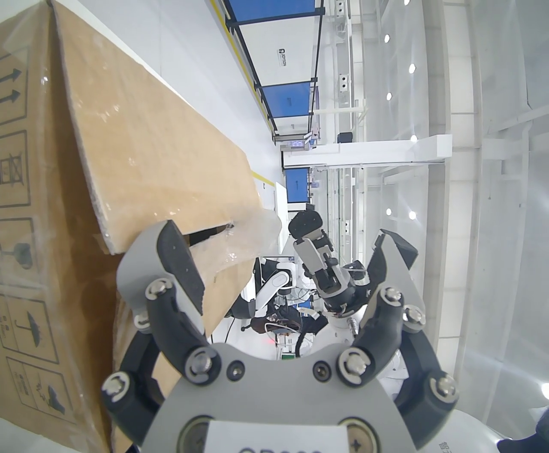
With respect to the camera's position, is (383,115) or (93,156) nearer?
(93,156)

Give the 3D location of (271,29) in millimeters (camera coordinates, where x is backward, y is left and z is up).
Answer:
(-2417, 113, 2437)

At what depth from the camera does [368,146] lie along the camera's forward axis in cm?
667.5

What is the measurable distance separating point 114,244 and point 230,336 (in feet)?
8.576

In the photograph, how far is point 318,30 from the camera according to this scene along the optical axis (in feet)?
7.949

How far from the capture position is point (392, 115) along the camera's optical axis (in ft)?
24.097

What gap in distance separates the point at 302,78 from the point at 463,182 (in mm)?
5184

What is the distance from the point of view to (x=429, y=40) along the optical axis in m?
6.089

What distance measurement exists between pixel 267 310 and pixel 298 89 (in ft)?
12.484

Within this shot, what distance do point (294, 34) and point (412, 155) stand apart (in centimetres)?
582.6

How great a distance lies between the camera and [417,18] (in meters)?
5.932

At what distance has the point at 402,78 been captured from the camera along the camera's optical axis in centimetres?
664.5

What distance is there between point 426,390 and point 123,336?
139mm

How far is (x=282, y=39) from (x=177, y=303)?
3517 mm

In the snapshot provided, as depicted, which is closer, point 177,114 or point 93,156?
point 93,156

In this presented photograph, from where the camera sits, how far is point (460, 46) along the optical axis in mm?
5325

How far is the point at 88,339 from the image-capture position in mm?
95

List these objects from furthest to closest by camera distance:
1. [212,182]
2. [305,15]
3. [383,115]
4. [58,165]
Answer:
[383,115]
[305,15]
[212,182]
[58,165]

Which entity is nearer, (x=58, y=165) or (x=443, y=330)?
(x=58, y=165)

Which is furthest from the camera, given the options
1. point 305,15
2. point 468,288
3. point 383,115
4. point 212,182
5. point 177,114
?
point 383,115

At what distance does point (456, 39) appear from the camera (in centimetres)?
528.1

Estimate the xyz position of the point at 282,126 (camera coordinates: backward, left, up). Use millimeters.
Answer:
(-5397, -58, 2657)

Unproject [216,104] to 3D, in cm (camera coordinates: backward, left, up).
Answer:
(-212.0, 67.0, 129.2)
